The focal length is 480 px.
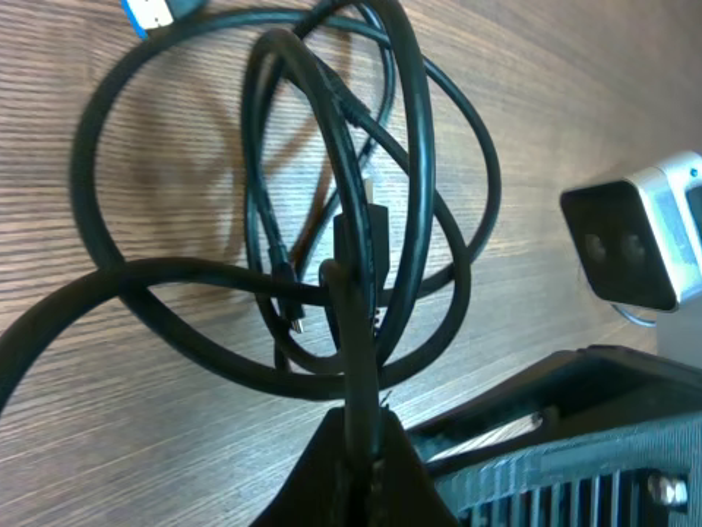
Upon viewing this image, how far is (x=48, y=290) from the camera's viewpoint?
150mm

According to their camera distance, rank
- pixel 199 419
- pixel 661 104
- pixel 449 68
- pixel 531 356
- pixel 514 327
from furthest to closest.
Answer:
pixel 661 104 → pixel 531 356 → pixel 514 327 → pixel 449 68 → pixel 199 419

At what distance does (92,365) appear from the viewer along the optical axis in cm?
16.2

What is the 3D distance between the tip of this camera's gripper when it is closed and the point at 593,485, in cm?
5.8

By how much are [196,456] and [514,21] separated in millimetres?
315

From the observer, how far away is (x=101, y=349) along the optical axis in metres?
0.16

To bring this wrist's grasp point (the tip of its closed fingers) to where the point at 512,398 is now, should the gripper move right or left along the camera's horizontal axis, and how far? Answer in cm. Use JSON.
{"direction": "right", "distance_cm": 4.7}

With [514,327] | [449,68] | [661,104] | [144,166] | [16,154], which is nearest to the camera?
[16,154]

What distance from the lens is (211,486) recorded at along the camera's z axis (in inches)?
7.94

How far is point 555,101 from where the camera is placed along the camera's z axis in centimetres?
36.6

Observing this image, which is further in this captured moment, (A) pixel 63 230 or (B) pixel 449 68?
(B) pixel 449 68

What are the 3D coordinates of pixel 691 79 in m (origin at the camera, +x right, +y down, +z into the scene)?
(0.470, -0.254, 0.635)

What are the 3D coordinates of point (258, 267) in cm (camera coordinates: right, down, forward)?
(-3.8, 0.2, 19.7)

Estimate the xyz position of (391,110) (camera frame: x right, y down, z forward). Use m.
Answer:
(0.021, -0.078, 0.243)

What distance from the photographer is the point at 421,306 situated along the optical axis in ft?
0.93

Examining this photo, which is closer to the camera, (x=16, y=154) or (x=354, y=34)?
(x=16, y=154)

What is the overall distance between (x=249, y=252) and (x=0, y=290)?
83mm

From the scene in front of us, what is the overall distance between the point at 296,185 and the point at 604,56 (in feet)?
1.19

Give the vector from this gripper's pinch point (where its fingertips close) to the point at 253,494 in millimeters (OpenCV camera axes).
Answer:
(-46, 72, 123)

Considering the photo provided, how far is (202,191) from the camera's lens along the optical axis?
180mm

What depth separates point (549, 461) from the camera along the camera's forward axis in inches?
4.21

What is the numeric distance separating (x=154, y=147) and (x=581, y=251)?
150 mm

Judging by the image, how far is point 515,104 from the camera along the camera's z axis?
0.33 m

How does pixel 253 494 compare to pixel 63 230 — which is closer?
pixel 63 230

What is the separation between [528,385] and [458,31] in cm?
21.3

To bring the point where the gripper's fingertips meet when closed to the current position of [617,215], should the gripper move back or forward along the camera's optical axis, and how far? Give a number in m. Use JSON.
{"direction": "forward", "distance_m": 0.041}

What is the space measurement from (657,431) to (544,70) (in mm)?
313
